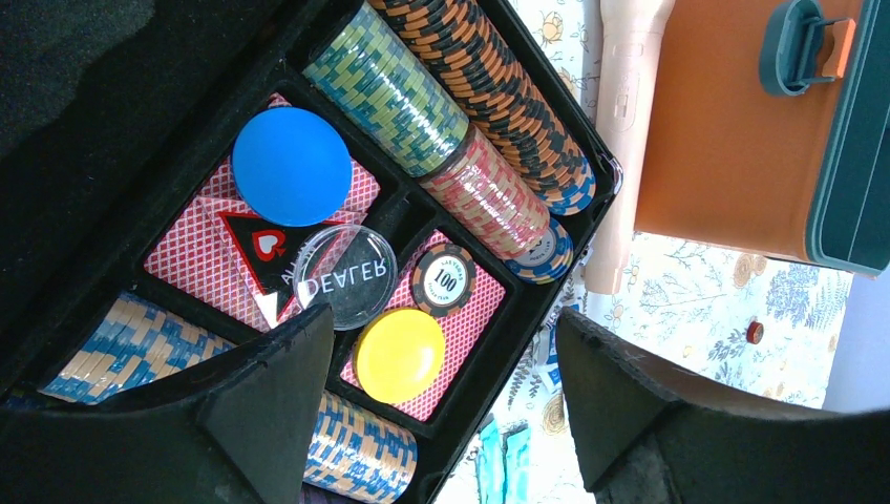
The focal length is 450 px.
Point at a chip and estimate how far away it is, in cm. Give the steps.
Position in the image: (443, 277)
Endpoints: (428, 312), (460, 247)
Apparent size = √((460 - 428)² + (312 - 247)²) = 72 px
Real size ≈ 3.8 cm
Depth = focal length × real size / apparent size = 450 × 3.8 / 72 = 23.8 cm
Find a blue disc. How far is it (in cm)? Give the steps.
Position in the image: (292, 162)
Endpoints: (232, 166), (351, 166)
Apparent size = 351 - 232 = 119 px
Real size ≈ 4.9 cm
Depth = focal length × real size / apparent size = 450 × 4.9 / 119 = 18.5 cm
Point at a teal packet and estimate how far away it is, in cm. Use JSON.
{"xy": [489, 459], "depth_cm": 31.1}
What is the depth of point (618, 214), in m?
0.31
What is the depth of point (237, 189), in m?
0.18
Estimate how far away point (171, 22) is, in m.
0.14
